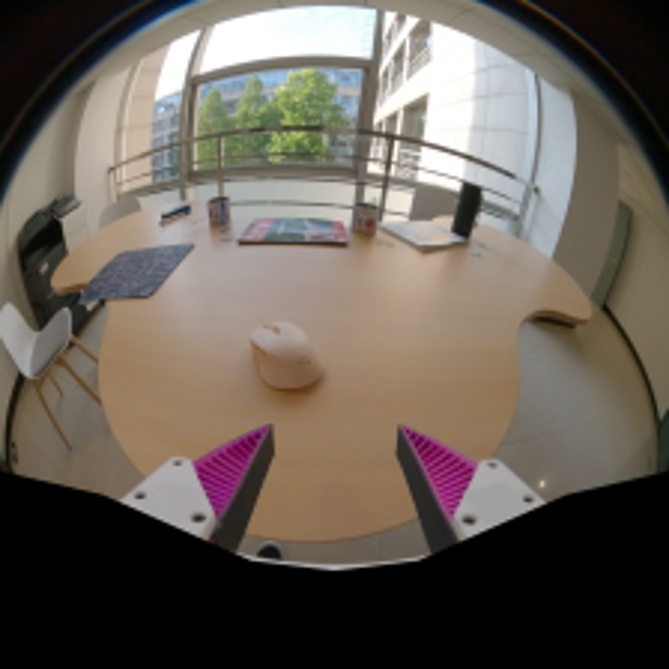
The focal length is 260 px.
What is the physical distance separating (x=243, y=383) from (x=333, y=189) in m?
1.97

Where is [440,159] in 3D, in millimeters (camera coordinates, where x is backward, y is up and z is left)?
(-1596, 1373, -834)

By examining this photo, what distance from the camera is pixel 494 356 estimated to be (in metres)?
0.37

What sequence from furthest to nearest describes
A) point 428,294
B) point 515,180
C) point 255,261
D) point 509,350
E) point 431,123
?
point 515,180 → point 431,123 → point 255,261 → point 428,294 → point 509,350

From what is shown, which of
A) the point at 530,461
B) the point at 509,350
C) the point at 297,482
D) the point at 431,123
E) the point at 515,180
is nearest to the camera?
the point at 297,482

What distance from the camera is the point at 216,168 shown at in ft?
5.61

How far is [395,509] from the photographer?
0.652 ft

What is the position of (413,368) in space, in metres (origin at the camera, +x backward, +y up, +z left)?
(-0.337, -0.047, -0.105)

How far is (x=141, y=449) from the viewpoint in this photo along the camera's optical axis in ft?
0.67

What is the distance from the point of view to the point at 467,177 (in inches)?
66.32

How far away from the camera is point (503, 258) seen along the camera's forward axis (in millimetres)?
742

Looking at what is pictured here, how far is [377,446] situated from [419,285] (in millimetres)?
359

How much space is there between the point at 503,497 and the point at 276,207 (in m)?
2.22

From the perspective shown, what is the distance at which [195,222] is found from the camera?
2.420ft

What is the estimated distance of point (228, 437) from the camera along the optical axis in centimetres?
24.1

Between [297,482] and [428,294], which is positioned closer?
[297,482]

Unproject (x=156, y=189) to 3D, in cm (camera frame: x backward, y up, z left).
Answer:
(-174.2, 137.1, 169.7)

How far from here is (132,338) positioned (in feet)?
1.06

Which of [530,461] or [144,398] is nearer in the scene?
[144,398]

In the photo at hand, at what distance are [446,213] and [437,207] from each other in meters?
0.08

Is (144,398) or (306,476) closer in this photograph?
(306,476)

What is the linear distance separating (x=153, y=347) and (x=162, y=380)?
0.237 ft

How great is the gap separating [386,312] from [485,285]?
1.044 feet
